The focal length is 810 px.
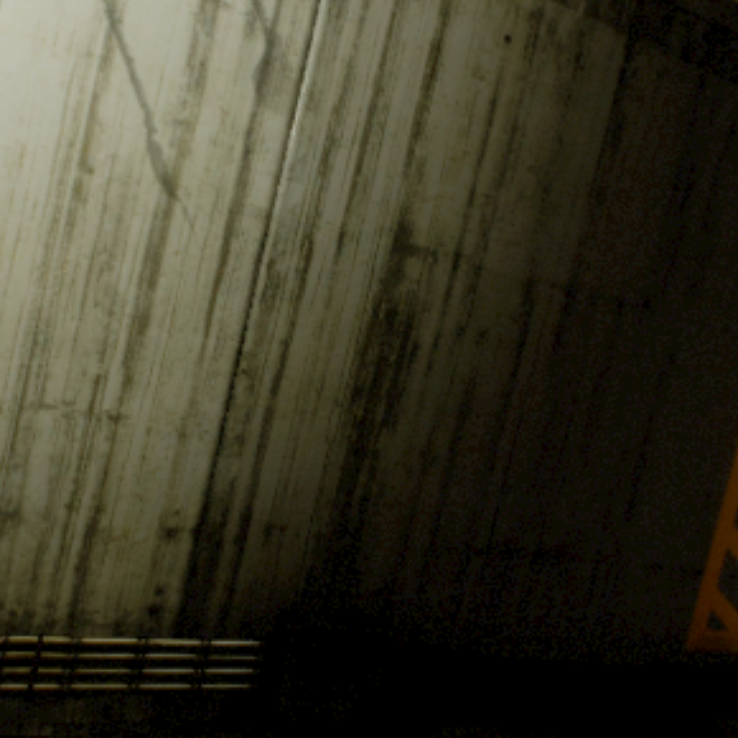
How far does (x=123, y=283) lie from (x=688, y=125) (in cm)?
378

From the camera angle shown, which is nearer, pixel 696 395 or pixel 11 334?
pixel 11 334

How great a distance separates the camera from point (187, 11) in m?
3.80

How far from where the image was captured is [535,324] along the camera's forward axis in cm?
513

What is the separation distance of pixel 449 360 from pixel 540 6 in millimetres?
2121

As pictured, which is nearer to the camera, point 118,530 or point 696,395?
point 118,530

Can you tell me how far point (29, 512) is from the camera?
154 inches

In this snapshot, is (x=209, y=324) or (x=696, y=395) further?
(x=696, y=395)

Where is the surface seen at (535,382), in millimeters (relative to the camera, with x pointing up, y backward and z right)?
(-77, -5214, 1029)

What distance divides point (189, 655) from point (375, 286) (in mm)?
2258

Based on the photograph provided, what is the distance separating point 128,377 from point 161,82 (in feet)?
4.77

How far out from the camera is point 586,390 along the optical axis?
5.42 m

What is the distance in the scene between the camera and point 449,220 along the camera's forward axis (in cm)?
470

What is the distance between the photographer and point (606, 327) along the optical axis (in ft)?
17.7

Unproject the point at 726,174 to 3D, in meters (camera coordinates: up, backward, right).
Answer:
(1.33, -5.64, 2.40)

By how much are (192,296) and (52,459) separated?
1055 mm

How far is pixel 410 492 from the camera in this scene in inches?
194

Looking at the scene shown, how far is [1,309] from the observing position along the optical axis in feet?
12.0

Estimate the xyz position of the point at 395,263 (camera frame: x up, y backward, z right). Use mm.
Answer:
(603, -4589, 138)

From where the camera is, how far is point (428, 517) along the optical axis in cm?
503

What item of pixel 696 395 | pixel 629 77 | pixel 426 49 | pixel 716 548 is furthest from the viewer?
pixel 716 548

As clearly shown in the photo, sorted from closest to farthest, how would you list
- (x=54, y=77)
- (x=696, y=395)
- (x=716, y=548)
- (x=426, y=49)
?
(x=54, y=77) → (x=426, y=49) → (x=696, y=395) → (x=716, y=548)

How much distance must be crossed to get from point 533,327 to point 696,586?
2.57 meters
